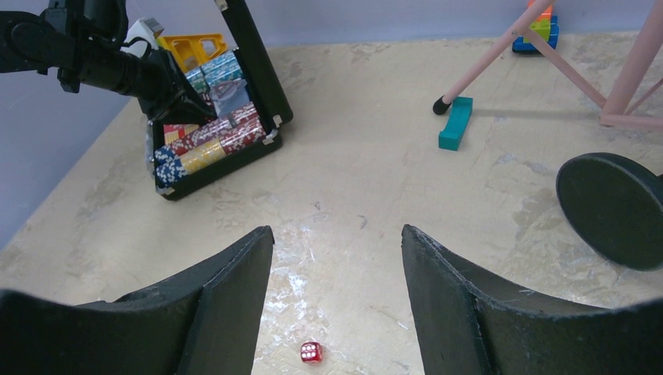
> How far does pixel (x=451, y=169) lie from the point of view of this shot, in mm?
roughly 431 millimeters
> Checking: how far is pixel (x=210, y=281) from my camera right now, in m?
roughly 0.084 meters
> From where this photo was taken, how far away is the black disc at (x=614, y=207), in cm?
roughly 28.4 centimeters
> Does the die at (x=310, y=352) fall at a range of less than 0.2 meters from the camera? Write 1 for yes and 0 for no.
0
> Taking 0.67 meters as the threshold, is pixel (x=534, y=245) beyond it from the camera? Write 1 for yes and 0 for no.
0
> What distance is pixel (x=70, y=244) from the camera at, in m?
roughly 0.552 meters
